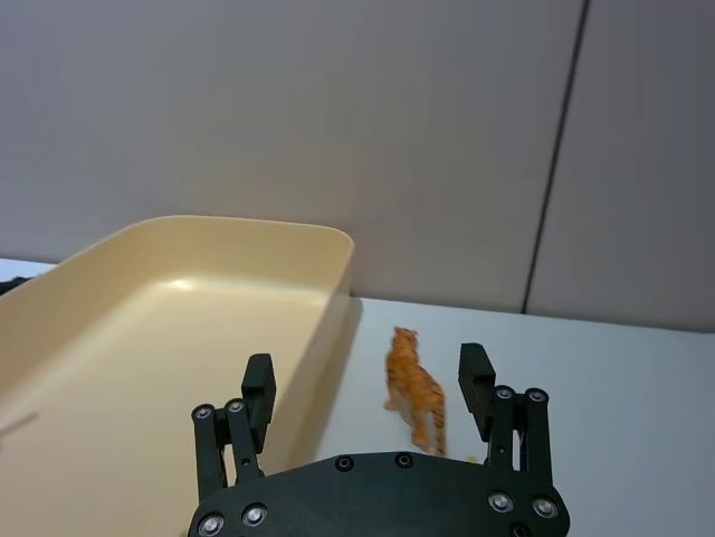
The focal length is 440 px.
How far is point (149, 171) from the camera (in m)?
0.48
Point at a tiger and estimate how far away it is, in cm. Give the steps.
Location: (410, 385)
Endpoints: (412, 330), (415, 445)
Size in the image = √((415 - 412)² + (445 - 330)²) = 115 px
Actual size ≈ 8.6 cm
Depth = focal length · actual size / size in the image = 440 · 8.6 / 115 = 32.9 cm
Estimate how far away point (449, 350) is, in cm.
41.3
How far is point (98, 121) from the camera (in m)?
0.46
